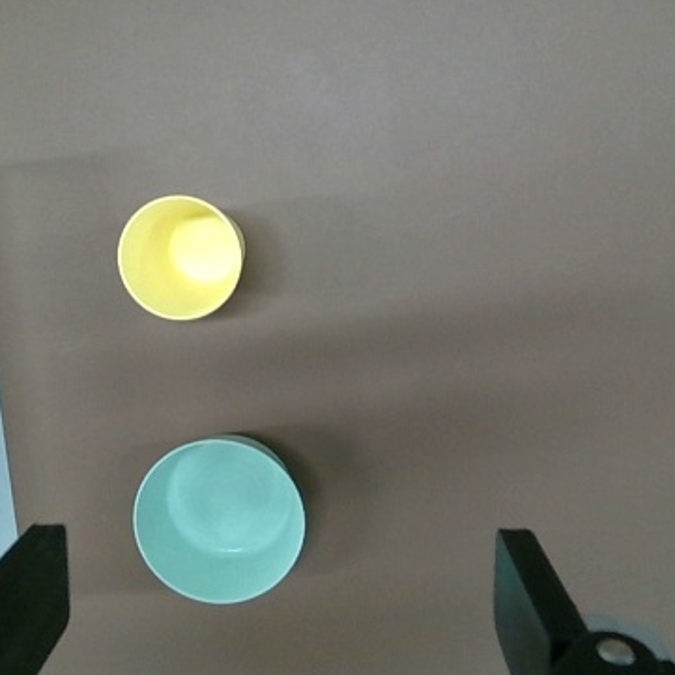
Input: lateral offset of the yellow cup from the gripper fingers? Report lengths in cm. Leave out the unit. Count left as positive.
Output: +10.0
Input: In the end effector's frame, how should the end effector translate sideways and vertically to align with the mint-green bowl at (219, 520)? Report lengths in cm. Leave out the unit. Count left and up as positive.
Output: [+7.5, -16.4]
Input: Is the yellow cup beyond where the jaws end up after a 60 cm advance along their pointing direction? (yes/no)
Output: no
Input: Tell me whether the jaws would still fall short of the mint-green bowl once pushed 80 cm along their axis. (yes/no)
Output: no
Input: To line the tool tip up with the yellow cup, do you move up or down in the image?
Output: up
